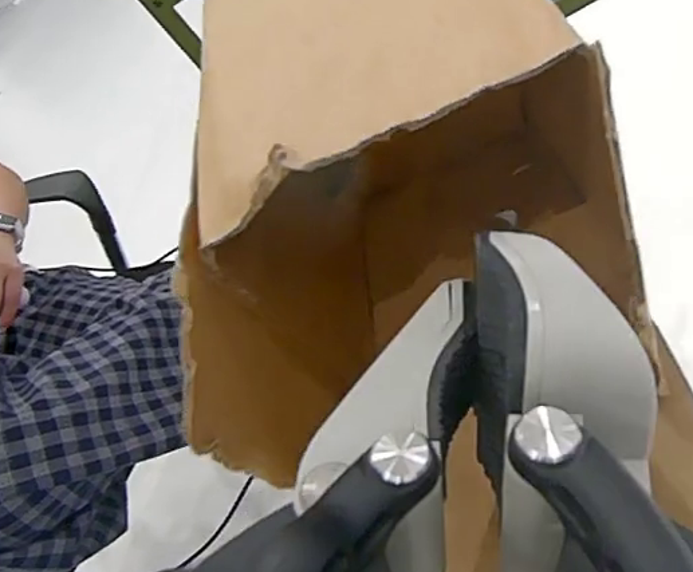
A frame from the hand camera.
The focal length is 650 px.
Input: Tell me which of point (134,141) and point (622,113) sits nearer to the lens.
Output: point (622,113)
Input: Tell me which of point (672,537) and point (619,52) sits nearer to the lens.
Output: point (672,537)
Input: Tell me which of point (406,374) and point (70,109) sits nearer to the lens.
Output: point (406,374)
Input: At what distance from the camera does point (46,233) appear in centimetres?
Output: 242.5 cm
